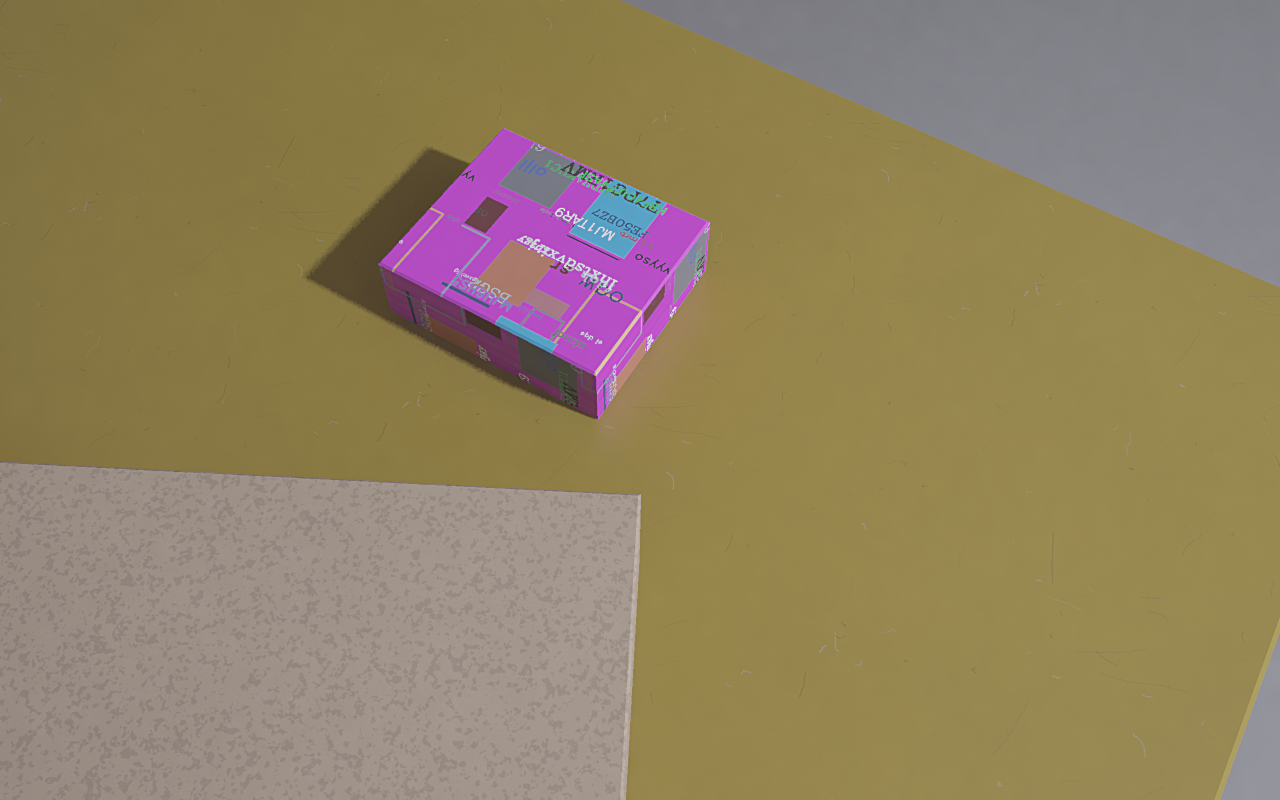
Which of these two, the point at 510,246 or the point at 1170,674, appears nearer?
the point at 1170,674

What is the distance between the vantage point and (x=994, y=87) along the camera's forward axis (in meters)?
1.560

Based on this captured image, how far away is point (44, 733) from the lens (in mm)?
285

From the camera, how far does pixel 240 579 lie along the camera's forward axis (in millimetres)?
307

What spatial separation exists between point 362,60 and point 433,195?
8.2cm

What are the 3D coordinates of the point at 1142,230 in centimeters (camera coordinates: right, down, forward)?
(18.9, -6.4, 43.3)

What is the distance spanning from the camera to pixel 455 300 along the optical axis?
37.8 centimetres

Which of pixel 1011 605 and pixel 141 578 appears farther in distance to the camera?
pixel 1011 605

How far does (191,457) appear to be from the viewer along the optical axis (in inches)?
14.88

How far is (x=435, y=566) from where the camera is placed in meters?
0.309

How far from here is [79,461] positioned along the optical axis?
0.377m

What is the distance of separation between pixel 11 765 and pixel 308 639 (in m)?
0.075

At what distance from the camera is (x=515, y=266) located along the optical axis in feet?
1.265

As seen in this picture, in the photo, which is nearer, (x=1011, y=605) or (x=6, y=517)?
(x=6, y=517)

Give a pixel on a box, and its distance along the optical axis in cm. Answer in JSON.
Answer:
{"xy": [547, 270], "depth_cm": 38.5}

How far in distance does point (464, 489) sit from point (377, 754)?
0.075m

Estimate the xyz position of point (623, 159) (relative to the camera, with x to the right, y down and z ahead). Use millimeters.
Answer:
(-6, -94, 450)

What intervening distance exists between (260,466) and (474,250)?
0.329ft
